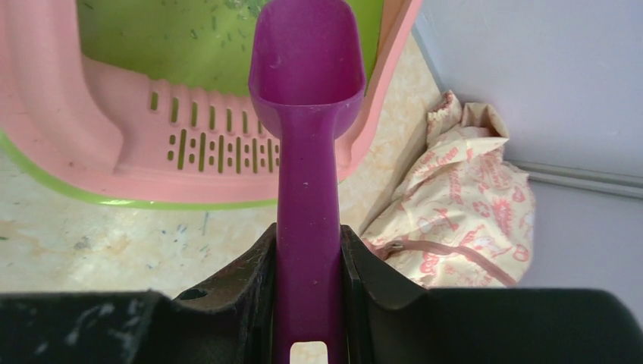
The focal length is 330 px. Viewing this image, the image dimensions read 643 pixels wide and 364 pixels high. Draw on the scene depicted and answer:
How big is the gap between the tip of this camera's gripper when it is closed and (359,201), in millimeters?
322

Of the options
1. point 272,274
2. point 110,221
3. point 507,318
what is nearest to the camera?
point 507,318

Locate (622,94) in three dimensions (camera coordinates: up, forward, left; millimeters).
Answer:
(111, 402, -372)

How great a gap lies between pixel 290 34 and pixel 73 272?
0.258 meters

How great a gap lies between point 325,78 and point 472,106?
472mm

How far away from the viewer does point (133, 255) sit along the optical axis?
0.292 metres

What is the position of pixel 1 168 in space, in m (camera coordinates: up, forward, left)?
(0.011, 0.226, 0.223)

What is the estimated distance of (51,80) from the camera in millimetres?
150

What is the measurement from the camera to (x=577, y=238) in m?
0.528

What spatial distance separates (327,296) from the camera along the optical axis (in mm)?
104

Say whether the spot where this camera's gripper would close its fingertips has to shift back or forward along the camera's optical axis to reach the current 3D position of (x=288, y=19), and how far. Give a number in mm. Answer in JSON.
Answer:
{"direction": "forward", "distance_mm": 26}

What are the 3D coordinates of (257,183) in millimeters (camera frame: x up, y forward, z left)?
(0, 242, 47)

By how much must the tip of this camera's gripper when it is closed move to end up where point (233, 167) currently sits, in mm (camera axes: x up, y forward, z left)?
(32, 78, 57)

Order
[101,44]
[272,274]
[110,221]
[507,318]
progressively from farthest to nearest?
[110,221]
[101,44]
[272,274]
[507,318]

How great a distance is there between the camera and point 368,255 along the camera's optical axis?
0.103 m

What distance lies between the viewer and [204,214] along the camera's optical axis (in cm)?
32.6

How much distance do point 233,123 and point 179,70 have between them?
0.329 ft

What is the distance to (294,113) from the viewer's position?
139mm

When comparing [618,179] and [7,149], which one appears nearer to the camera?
[7,149]

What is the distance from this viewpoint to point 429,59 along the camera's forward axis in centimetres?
50.6

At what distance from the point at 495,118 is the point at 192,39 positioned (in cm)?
45.9

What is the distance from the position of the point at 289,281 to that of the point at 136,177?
0.442 ft

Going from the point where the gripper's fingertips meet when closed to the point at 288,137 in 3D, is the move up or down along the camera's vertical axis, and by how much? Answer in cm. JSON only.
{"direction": "up", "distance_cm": 3.9}

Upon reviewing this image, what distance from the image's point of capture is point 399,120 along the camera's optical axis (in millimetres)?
488

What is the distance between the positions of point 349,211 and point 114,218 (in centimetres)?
28.3

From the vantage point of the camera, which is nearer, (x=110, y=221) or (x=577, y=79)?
(x=110, y=221)
